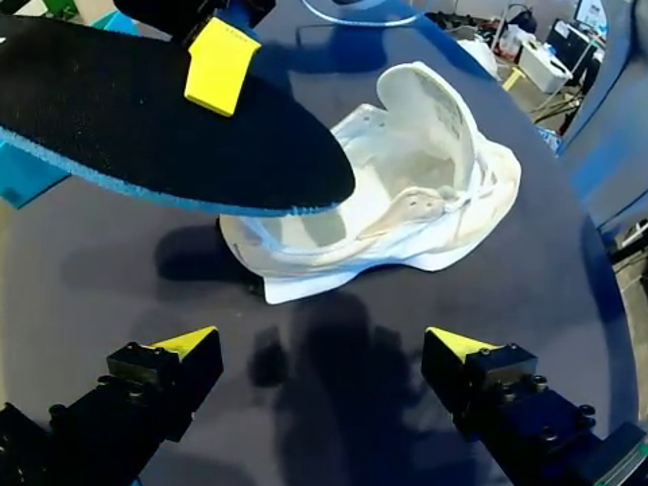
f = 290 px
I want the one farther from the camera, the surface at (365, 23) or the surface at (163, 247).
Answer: surface at (365, 23)
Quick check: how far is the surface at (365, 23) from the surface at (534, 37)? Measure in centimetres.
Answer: 221.6
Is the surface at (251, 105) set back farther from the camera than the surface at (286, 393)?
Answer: No.
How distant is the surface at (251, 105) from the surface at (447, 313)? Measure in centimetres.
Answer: 23.2
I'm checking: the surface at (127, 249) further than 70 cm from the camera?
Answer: No.
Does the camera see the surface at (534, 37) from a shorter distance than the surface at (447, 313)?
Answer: No.
